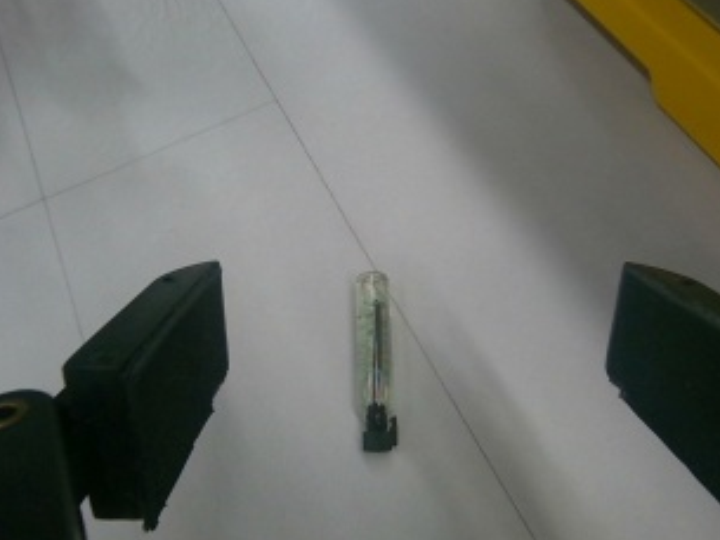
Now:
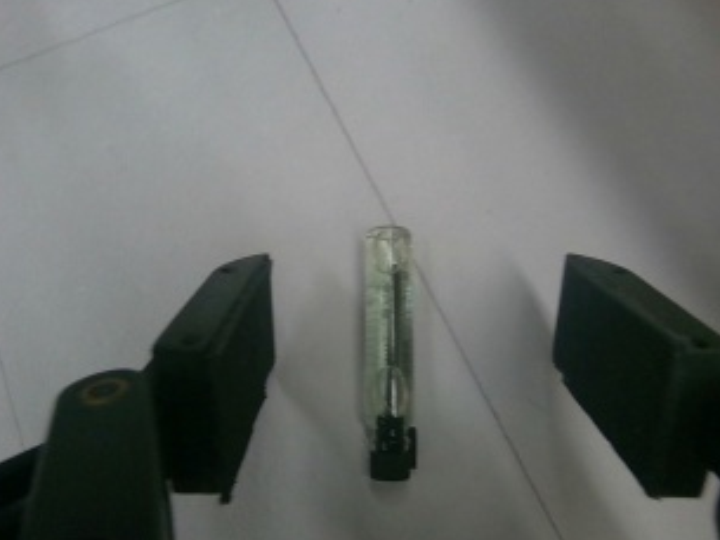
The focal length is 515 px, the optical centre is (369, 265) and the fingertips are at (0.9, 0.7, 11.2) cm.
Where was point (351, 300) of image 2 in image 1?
[347, 327]
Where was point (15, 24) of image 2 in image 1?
[106, 146]
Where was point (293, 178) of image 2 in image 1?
[302, 244]
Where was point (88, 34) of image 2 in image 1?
[157, 150]
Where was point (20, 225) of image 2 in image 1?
[108, 286]
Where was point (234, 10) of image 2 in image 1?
[259, 128]
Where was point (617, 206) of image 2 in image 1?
[545, 252]
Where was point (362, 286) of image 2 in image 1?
[354, 317]
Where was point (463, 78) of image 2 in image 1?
[424, 166]
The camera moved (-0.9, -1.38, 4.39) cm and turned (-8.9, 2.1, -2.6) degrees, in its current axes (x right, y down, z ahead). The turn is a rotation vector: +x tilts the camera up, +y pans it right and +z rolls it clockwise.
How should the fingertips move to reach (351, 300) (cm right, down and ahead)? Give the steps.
Same point in image 1: (347, 327)
Lens distortion: small
Corrected for the turn = (347, 327) rotated by (8.9, -2.1, 2.6) degrees = (327, 245)
Parallax in y = 245 - 300 = -55 px
Pixels from centre = 245 - 265 = -20 px
Depth = (focal length · move down - pixels from centre · move ahead) / parallax = (515 · (-1.38) - (-20) · 4.39) / (-55) = (-710.7 - (-87.8)) / (-55) = -622.9 / (-55) = 11.3 cm
Right of the camera = (x - centre x) · depth / focal length = (351 - 369) · 11.3 / 515 = -0.4 cm
Down from the camera = (y - centre y) · depth / focal length = (300 - 265) · 11.3 / 515 = 0.8 cm
Offset = (right, down, depth) - fingertips = (-0.4, 0.8, 11.3) - (0.9, 0.7, 11.2) = (-1.3, 0.1, 0.1) cm
If I closed now, would that point be between the fingertips? yes
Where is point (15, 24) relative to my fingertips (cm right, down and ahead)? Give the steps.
Same point in image 1: (106, 146)
Lens distortion: small
Corrected for the turn = (106, 146) rotated by (8.9, -2.1, 2.6) degrees = (75, 41)
Parallax in x = 75 - 15 = 60 px
Pixels from centre = 75 - 369 = -294 px
Depth = (focal length · move right - pixels from centre · move ahead) / parallax = (515 · (-0.9) - (-294) · 4.39) / 60 = (-463.5 - (-1290.66)) / 60 = 827.16 / 60 = 13.8 cm
Right of the camera = (x - centre x) · depth / focal length = (15 - 369) · 13.8 / 515 = -9.5 cm
Down from the camera = (y - centre y) · depth / focal length = (24 - 265) · 13.8 / 515 = -6.5 cm
Offset = (right, down, depth) - fingertips = (-9.5, -6.5, 13.8) - (0.9, 0.7, 11.2) = (-10.4, -7.2, 2.6) cm
If I closed now, would that point be between the fingertips? no
